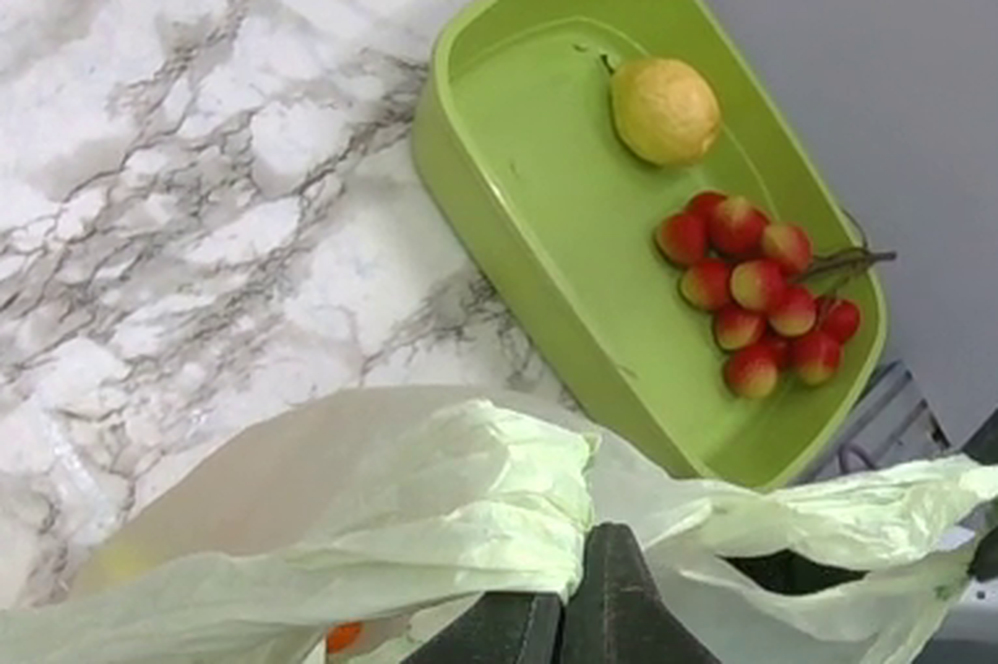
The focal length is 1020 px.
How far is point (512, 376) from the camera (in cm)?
64.9
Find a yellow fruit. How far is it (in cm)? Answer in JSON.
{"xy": [665, 110], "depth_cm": 71.6}
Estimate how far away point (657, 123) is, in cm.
71.9
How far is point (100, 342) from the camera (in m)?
0.497
